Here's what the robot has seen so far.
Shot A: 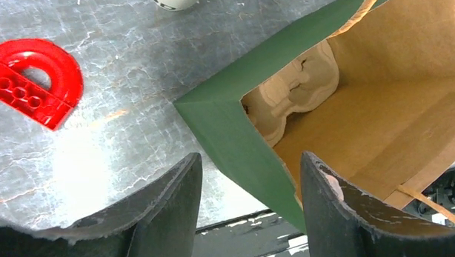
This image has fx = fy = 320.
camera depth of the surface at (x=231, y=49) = 0.426m
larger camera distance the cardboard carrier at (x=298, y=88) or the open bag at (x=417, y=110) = The cardboard carrier
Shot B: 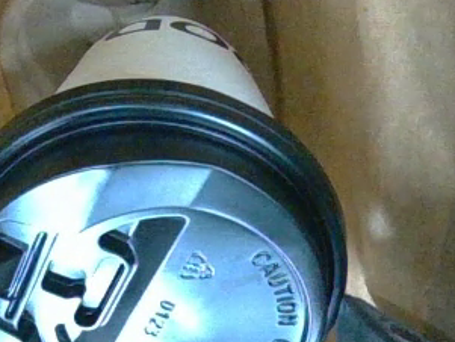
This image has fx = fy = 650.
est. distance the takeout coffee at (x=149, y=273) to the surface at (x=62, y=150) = 0.030m
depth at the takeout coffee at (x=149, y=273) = 0.129m
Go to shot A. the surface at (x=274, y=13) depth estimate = 0.438m
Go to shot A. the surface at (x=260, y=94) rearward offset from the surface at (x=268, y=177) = 0.173m
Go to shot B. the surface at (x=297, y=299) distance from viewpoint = 0.133m
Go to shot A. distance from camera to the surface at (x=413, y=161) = 0.207m
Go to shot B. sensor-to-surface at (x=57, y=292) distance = 0.128m
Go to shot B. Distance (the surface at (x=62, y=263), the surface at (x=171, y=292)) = 0.023m
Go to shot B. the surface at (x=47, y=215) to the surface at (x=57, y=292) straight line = 0.019m
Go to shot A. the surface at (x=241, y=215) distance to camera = 0.449m
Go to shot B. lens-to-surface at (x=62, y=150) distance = 0.120m
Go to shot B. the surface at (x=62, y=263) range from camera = 0.125m
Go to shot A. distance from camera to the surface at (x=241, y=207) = 0.448m
